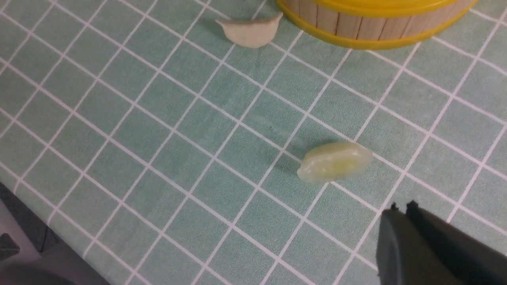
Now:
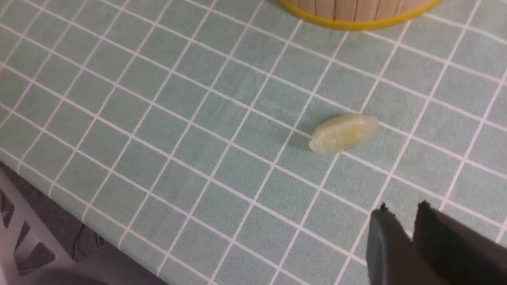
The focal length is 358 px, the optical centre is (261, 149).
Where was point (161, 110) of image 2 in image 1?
[143, 113]
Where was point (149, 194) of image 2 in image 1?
[121, 204]
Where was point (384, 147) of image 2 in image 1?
[375, 181]
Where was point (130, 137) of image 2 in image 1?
[107, 139]
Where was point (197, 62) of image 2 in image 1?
[186, 64]
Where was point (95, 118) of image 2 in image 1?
[71, 113]
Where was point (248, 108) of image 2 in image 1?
[237, 122]
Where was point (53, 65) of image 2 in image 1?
[31, 48]
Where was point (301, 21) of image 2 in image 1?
[302, 31]
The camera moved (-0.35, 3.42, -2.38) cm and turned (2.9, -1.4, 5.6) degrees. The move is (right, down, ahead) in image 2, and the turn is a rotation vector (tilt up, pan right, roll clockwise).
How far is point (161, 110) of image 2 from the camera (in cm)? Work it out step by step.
In image 1: (143, 113)
Lens distortion: small
With the camera's turn undone = (143, 113) rotated by (-2.9, 1.4, -5.6) degrees = (151, 143)
Parallax in y = 143 - 110 = 33 px
Pixels from centre = 143 - 149 = -6 px
Depth = (focal length · move down - pixels from centre · move ahead) / parallax = (358 · 3.42 - (-6) · (-2.38)) / 33 = (1224.36 - 14.28) / 33 = 1210.08 / 33 = 36.7 cm
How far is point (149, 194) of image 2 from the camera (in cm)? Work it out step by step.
In image 1: (121, 204)
Lens distortion: small
With the camera's turn undone = (121, 204) rotated by (-2.9, 1.4, -5.6) degrees = (137, 235)
Parallax in y = 235 - 194 = 41 px
Pixels from centre = 235 - 149 = 86 px
Depth = (focal length · move down - pixels from centre · move ahead) / parallax = (358 · 3.42 - 86 · (-2.38)) / 41 = (1224.36 - (-204.68)) / 41 = 1429.04 / 41 = 34.9 cm
